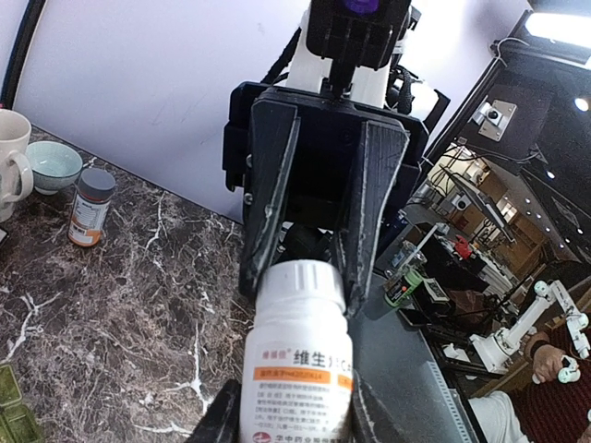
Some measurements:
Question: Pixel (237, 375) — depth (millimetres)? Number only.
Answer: 394

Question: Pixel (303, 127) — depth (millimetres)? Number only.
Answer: 139

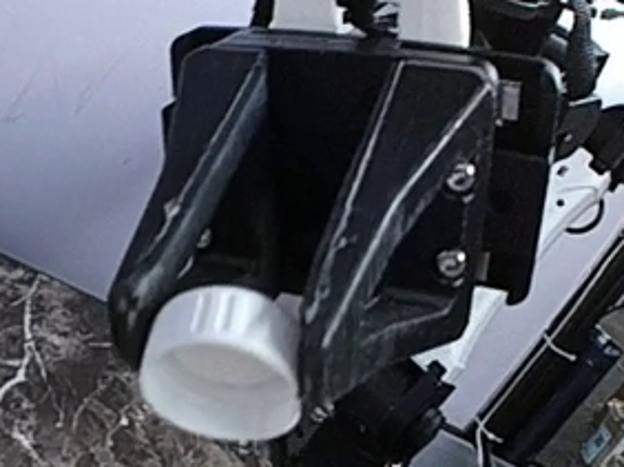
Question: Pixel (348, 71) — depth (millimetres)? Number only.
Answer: 175

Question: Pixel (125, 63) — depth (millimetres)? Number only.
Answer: 669

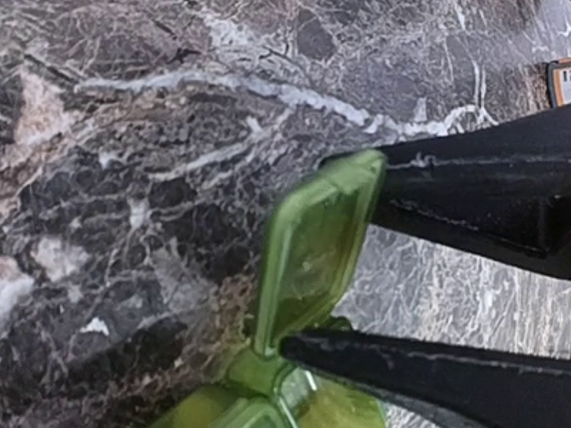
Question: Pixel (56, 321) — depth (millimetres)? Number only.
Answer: 87

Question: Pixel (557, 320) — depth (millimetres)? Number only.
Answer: 294

